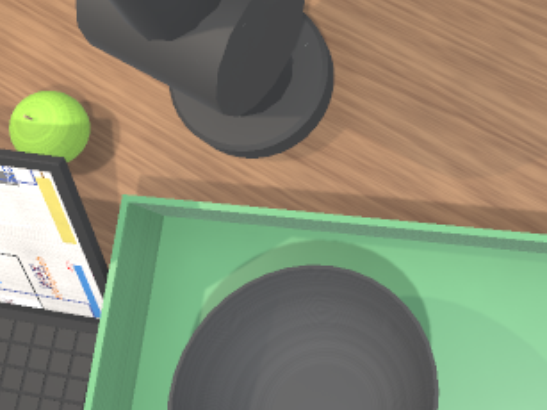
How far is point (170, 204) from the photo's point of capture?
2.152ft

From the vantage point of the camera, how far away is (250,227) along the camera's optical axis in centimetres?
71.2

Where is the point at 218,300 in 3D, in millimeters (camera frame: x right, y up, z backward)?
(-45, -78, -709)

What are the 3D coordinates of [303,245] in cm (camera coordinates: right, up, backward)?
(2.5, -3.3, -69.8)

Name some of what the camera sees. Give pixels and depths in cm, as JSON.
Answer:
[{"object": "bowl", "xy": [302, 405], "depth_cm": 63.8}]

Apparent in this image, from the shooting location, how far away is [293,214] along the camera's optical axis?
0.629m

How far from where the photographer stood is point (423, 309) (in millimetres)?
663

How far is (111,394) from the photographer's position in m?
0.675

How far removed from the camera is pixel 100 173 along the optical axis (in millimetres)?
759

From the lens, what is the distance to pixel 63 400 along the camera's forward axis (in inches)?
28.34

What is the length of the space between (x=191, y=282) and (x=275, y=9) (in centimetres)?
26.2

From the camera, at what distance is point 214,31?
523mm
